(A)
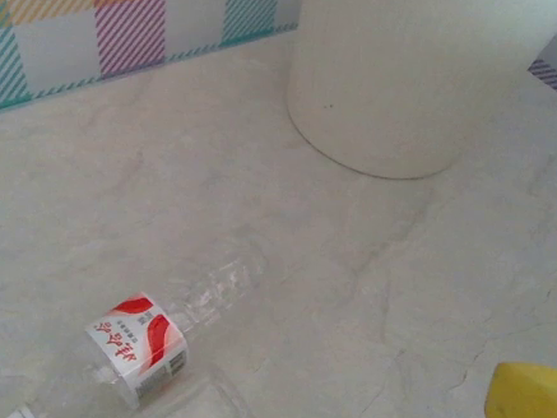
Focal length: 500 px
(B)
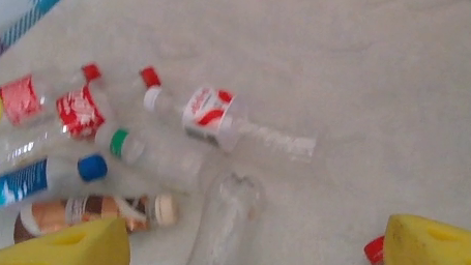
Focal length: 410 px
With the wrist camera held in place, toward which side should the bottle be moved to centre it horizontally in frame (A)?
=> right
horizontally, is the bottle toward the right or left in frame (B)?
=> left
